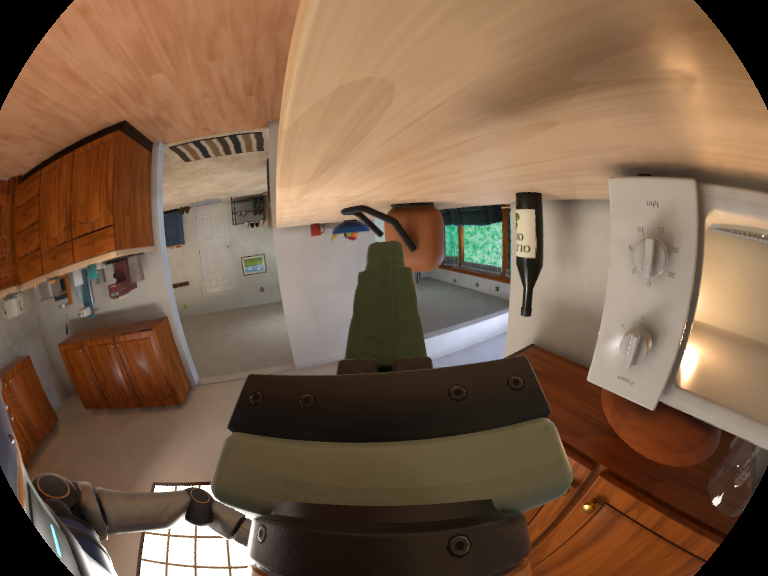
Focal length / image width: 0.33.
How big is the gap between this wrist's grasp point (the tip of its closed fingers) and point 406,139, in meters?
0.103

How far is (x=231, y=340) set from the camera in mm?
3458

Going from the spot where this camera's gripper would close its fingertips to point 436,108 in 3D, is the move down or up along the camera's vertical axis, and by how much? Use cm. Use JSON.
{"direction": "up", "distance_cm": 8.6}

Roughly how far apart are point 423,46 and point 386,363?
0.119m

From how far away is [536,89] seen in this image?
87 mm

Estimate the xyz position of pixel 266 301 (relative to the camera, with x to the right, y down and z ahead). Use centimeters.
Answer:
(-271.3, 31.2, 546.2)

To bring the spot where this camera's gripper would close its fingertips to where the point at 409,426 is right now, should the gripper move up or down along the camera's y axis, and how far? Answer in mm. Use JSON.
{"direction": "down", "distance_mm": 53}

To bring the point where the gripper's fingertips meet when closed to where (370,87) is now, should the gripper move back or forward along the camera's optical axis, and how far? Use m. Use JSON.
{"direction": "back", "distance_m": 0.067}

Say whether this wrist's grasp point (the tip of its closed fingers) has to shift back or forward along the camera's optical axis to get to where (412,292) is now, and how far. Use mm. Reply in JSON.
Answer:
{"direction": "back", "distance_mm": 57}

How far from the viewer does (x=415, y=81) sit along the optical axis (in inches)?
3.74

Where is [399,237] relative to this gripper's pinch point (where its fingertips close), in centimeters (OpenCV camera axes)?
(4.7, -13.4, 61.5)

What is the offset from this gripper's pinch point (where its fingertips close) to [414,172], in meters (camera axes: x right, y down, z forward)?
(0.040, -0.134, 0.155)

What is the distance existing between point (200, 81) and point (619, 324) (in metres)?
1.851

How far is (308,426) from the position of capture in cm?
5.1

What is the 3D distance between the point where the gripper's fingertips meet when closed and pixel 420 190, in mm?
390

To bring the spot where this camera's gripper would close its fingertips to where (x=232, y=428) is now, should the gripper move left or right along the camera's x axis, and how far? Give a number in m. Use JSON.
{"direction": "left", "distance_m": 0.040}

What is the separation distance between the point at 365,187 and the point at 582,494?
739 mm

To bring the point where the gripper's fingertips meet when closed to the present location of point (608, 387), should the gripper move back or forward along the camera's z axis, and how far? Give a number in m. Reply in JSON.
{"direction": "forward", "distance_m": 0.046}

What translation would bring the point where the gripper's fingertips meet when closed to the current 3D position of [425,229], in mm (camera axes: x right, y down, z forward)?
(126, -156, 593)

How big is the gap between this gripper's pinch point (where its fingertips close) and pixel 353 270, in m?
2.026
